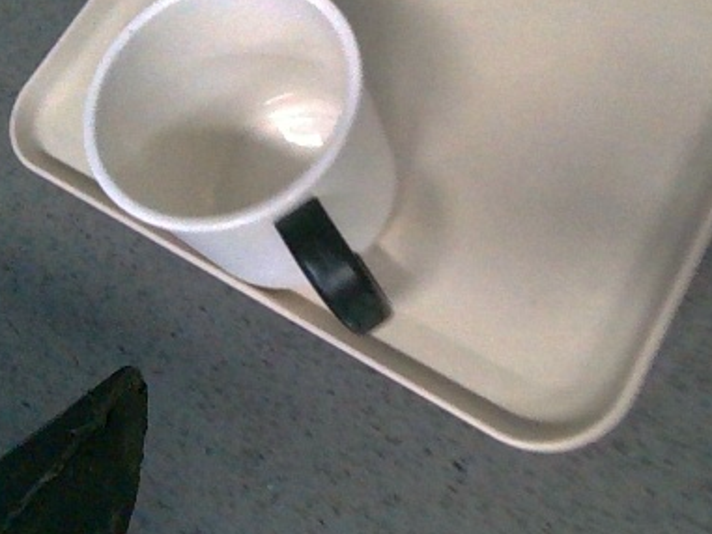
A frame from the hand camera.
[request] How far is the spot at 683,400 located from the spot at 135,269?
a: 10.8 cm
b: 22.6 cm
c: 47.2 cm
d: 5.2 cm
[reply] b
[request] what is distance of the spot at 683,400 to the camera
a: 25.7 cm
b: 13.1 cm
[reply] a
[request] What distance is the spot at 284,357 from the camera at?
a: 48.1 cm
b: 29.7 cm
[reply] b
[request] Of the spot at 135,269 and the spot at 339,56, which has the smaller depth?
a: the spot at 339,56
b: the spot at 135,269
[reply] a
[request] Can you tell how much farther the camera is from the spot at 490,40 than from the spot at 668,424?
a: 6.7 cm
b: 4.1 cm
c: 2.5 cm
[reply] a
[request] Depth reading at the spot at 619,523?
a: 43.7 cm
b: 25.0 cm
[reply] b
